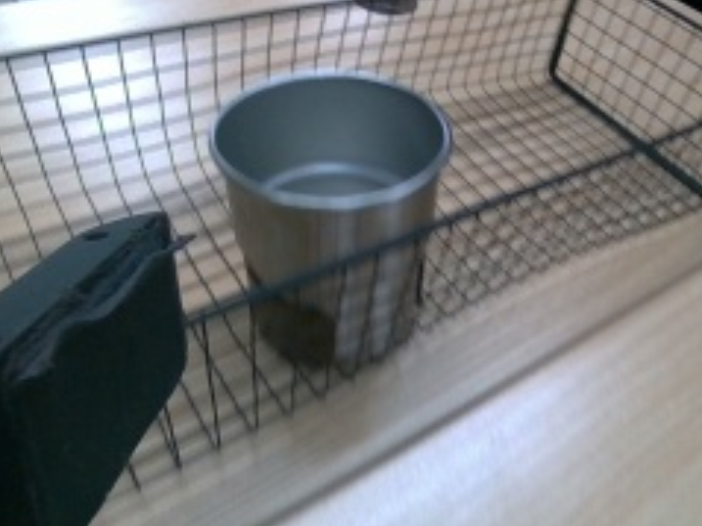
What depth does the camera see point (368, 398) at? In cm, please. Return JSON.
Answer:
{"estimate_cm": 24.2}
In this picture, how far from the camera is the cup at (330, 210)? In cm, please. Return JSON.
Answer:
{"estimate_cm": 18.2}
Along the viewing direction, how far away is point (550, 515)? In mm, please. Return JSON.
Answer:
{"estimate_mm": 214}
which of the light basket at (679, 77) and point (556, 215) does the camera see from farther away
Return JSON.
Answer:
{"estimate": "light basket at (679, 77)"}
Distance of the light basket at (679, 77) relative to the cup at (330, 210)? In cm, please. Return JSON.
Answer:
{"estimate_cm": 36.0}
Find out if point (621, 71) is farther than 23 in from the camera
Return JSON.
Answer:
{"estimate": false}
